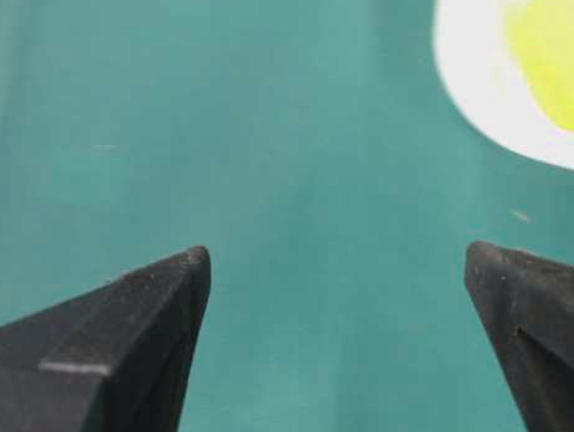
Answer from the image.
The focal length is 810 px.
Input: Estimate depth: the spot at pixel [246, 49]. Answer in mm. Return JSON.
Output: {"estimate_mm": 275}
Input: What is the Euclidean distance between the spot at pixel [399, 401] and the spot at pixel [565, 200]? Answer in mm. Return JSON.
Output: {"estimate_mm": 97}
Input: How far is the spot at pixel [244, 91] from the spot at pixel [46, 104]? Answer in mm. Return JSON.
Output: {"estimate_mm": 65}
